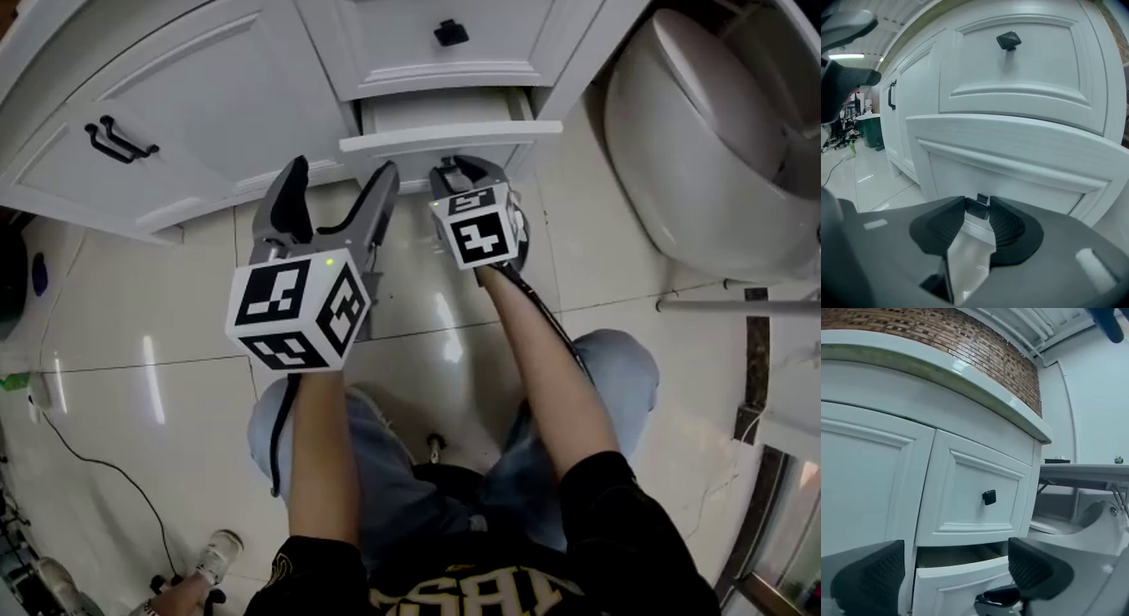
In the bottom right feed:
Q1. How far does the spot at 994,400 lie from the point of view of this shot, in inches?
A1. The spot at 994,400 sits about 9.4 in away.

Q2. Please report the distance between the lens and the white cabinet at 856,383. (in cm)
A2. Close to 12.0 cm.

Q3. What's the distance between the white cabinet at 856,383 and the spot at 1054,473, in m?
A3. About 0.673 m.

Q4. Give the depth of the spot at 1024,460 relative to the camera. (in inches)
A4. Looks like 12.8 in.

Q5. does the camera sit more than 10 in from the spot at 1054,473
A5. Yes.

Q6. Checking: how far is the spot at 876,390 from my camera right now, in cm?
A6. It's roughly 14.0 cm from the lens.

